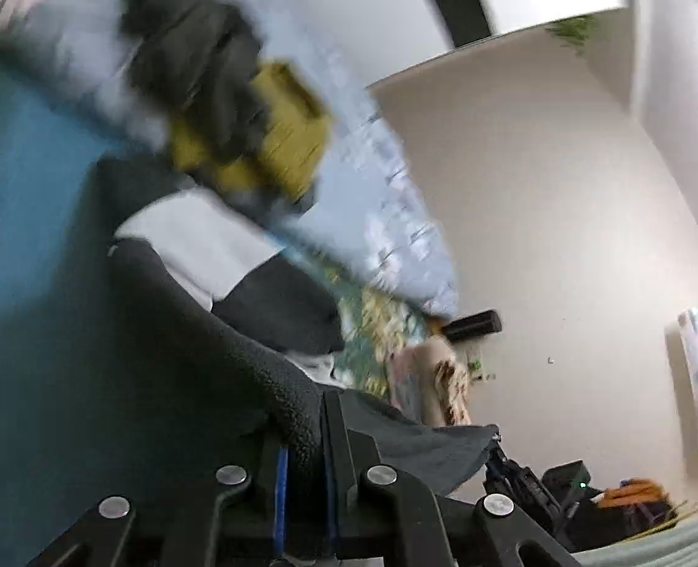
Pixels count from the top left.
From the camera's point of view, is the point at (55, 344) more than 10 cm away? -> Yes
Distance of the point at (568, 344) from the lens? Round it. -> About 198 cm from the camera.
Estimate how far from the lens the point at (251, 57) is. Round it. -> About 42 cm from the camera.
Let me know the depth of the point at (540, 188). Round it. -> 227 cm or so.
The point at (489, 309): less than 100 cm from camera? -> No
